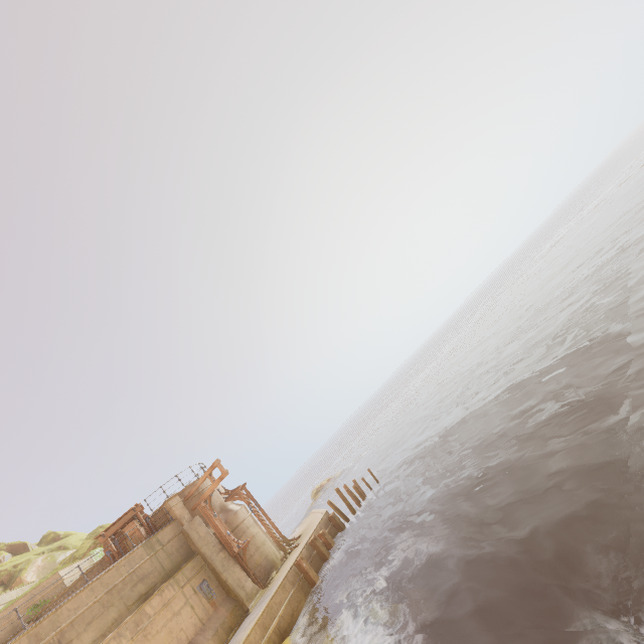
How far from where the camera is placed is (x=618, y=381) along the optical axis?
11.1 meters

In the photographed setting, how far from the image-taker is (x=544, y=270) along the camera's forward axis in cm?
5012

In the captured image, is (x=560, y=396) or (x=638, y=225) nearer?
(x=560, y=396)

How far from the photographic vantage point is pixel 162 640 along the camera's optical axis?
44.1ft

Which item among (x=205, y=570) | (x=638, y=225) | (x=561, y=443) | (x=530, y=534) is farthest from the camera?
(x=638, y=225)

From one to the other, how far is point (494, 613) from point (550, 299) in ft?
97.5

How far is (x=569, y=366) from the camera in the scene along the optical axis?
50.2 ft

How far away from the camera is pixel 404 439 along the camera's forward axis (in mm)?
33719

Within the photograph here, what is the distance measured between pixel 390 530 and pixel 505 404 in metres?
9.32

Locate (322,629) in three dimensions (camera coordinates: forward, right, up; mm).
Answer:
(14297, 22, -13649)

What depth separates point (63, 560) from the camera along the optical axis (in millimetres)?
23641

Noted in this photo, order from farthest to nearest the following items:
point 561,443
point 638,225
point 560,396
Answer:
point 638,225, point 560,396, point 561,443

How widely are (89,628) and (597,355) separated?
2344 cm

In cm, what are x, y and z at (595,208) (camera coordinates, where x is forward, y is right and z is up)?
(6206, 5266, 2182)

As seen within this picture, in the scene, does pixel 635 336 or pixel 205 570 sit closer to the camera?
pixel 635 336

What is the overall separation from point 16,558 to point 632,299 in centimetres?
4525

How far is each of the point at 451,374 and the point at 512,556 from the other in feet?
118

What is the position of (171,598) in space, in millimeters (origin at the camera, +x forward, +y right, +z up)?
(14617, -6829, -12539)

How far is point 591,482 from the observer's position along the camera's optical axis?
852 cm

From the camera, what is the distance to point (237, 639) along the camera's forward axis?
13664mm

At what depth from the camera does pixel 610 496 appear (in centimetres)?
770

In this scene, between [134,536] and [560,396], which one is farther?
[134,536]

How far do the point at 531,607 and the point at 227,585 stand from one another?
1483cm
